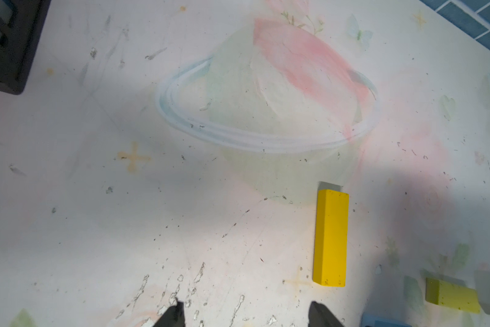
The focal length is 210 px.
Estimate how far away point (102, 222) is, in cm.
15.7
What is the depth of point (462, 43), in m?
0.36
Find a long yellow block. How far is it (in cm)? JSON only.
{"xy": [331, 237], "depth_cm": 20.8}
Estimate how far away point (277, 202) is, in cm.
20.8
